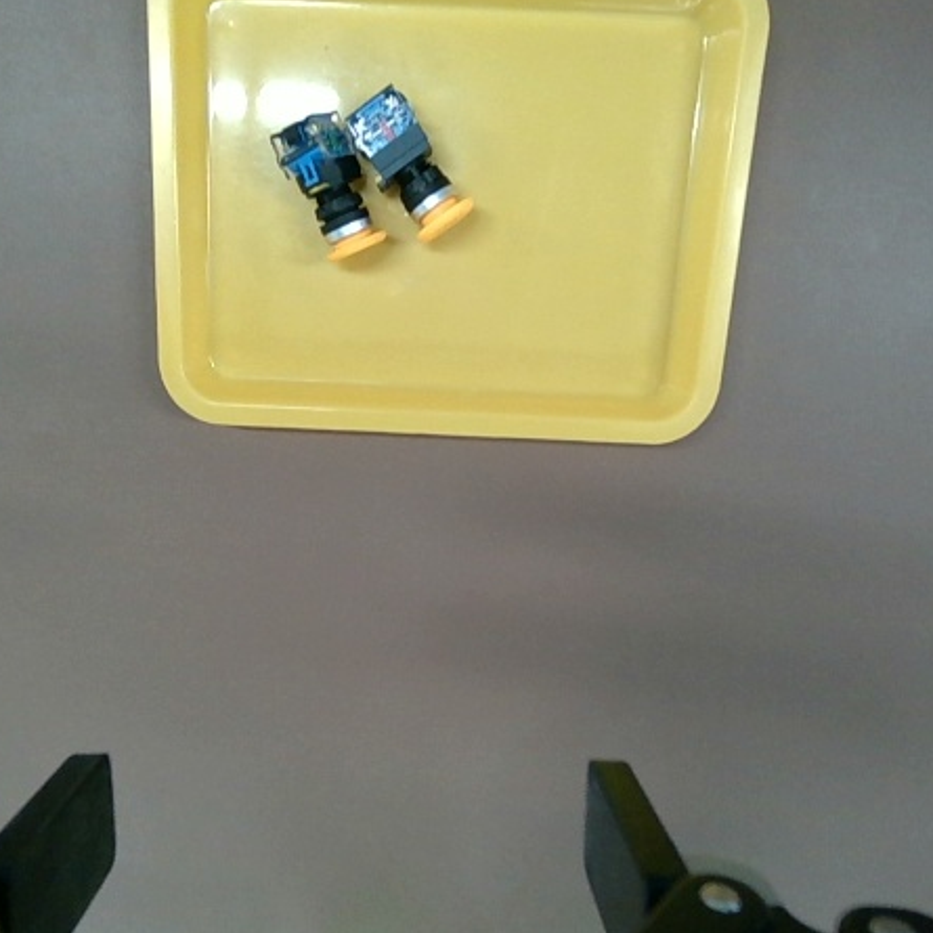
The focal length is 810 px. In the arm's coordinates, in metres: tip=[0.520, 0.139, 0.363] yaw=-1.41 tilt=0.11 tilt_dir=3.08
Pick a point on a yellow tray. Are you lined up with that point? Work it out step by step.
Yellow tray: at (588, 103)
Spot straight below the gripper: (400, 451)
Error right in the image ≈ 0.110 m
Error up in the image ≈ 0.205 m
Image right, in the arm's axes = (cos(yaw), sin(yaw)) = (cos(-1.41), sin(-1.41)) = (0.160, -0.987)
Image up, in the arm's axes = (-sin(yaw), cos(yaw)) = (0.987, 0.160)
Move = error right × image right + error up × image up = 0.110 × (0.160, -0.987) + 0.205 × (0.987, 0.160) = (0.220, -0.076) m
Goal = tip + move = (0.520, 0.139) + (0.220, -0.076) = (0.740, 0.063) m
Length of the move = √(0.220² + (-0.076)²) = 0.233 m
Lined up (within 0.02 m)? 0.233 ≥ 0.02, so no
